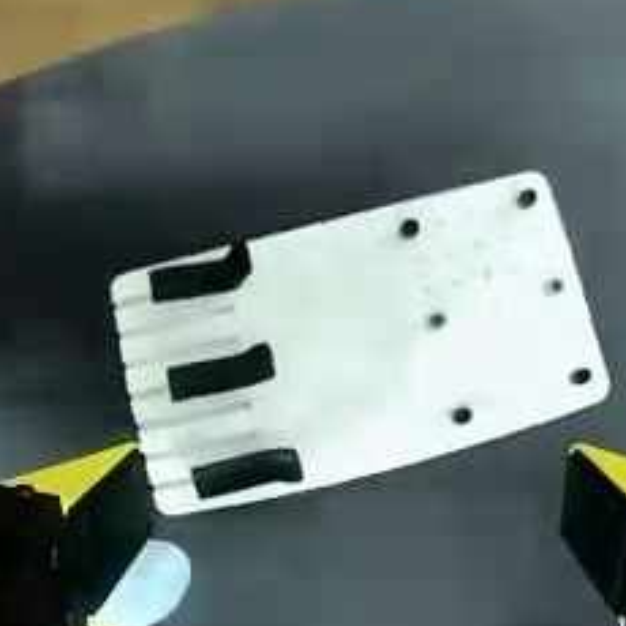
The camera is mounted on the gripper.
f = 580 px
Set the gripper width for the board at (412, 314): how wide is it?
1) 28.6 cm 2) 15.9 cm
2)
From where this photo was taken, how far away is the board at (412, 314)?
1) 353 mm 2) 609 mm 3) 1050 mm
1)
